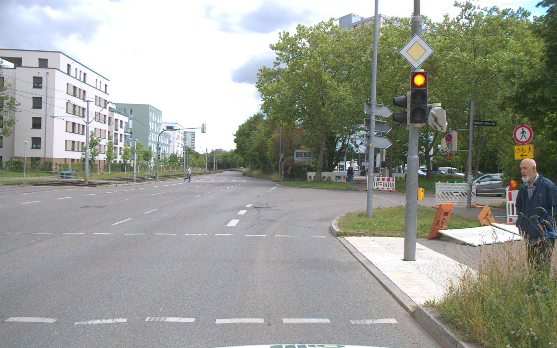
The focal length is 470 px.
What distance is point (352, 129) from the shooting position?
154 ft

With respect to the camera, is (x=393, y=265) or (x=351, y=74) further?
(x=351, y=74)

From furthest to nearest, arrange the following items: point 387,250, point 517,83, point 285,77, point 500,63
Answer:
1. point 285,77
2. point 500,63
3. point 517,83
4. point 387,250

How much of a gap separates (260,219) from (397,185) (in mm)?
25853

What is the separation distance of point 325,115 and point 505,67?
25797 mm

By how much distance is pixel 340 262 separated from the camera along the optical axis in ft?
26.0

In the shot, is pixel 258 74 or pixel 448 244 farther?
pixel 258 74

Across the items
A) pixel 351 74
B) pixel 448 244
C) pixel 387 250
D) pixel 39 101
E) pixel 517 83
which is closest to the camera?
pixel 387 250

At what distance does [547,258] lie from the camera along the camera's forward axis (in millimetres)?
4577

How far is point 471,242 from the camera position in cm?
1004

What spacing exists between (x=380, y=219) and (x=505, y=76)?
10356mm

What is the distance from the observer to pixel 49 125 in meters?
70.0

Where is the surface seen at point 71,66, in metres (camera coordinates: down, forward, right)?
(-16.10, 75.69, -34.19)

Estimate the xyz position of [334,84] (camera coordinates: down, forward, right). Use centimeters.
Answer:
(-713, 4047, 440)

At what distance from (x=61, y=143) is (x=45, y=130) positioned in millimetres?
3129

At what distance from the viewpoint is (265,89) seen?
4108cm

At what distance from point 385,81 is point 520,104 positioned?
2383 centimetres

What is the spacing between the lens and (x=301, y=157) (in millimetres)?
55298

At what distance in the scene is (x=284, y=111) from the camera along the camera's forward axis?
4695cm

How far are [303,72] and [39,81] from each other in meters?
47.6

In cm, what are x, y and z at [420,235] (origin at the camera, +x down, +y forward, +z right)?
(145, 1096, 322)

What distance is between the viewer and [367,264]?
7.71m

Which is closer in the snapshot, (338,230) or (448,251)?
(448,251)
